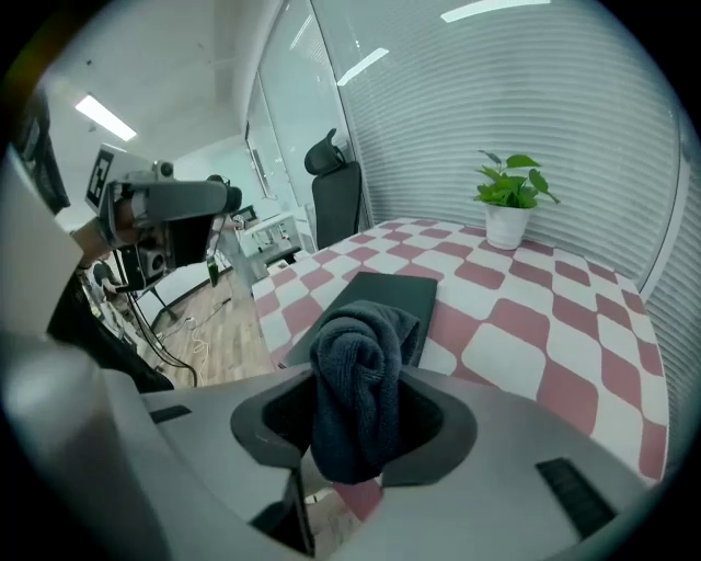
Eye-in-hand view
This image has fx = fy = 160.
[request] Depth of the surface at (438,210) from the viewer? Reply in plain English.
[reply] The distance between the lens and the surface at (438,210) is 537 millimeters.
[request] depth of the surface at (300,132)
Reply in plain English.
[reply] The depth of the surface at (300,132) is 937 millimeters.
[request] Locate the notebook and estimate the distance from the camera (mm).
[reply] (388,299), 243 millimeters
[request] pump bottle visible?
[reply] no
